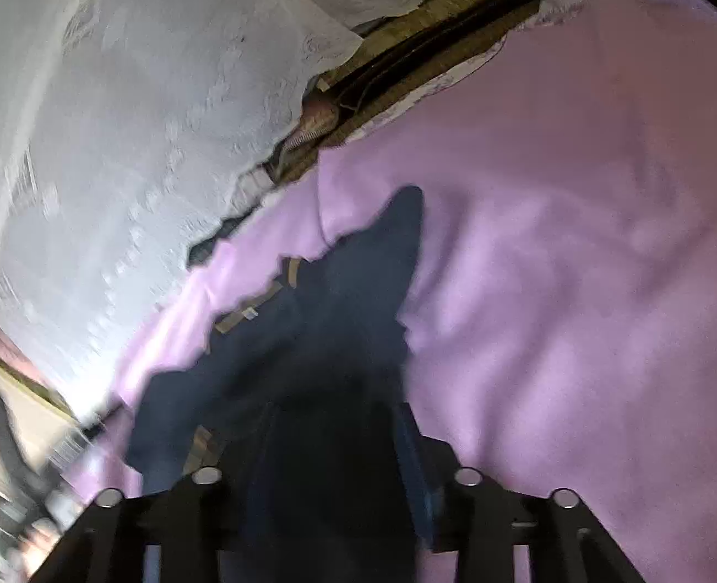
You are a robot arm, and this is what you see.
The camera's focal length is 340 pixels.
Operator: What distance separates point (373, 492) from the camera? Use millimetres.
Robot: Approximately 121 mm.
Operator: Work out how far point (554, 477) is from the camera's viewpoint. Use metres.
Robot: Point (554, 477) sits about 0.08 m away.
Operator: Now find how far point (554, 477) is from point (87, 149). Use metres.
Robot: Best guess: 0.84 m.
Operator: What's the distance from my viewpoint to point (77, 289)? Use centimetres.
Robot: That's 70 cm.
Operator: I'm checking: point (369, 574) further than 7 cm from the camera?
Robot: Yes
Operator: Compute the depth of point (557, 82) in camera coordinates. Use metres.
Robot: Point (557, 82) sits about 0.18 m away.
